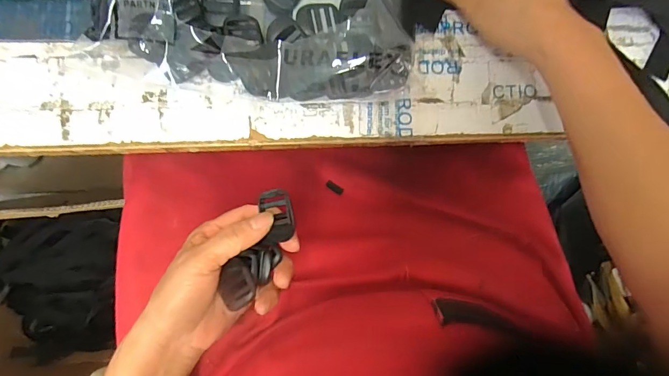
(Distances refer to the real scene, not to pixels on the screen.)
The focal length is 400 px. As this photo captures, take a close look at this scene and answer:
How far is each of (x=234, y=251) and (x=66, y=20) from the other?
0.251m

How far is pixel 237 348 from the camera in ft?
1.071

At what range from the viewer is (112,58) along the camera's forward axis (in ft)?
1.111

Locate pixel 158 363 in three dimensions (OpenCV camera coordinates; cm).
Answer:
(-12.5, 12.5, 28.3)

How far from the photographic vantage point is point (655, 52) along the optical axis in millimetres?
376

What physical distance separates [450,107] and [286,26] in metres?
0.162

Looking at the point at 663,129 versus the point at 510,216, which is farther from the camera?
the point at 510,216

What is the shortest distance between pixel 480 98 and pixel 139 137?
0.994 feet

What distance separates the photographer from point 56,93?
33.4 centimetres

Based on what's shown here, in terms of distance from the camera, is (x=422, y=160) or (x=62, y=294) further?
(x=62, y=294)

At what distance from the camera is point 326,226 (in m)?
0.435

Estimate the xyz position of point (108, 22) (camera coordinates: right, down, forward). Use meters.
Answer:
(-0.160, -0.117, 0.281)

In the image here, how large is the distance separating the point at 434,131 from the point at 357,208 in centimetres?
13.8

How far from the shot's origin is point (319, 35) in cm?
34.6

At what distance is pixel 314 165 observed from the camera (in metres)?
0.473

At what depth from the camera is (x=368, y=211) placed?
1.486ft

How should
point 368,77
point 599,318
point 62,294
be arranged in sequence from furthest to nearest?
point 62,294 → point 599,318 → point 368,77

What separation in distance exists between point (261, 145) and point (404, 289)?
18.0 centimetres

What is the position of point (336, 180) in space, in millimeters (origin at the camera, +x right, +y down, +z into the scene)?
(2, -9, 472)

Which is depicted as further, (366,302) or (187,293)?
(366,302)

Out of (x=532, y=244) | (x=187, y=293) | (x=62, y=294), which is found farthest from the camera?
(x=62, y=294)

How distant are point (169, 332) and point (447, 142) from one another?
275mm

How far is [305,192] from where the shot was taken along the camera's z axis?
0.457m
